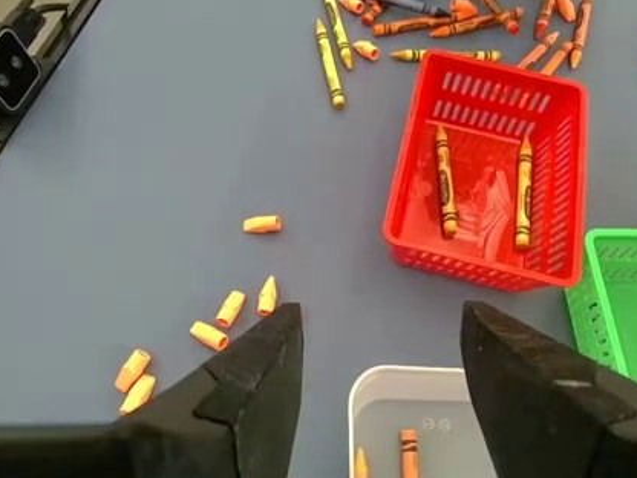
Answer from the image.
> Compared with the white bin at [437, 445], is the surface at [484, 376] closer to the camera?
Yep
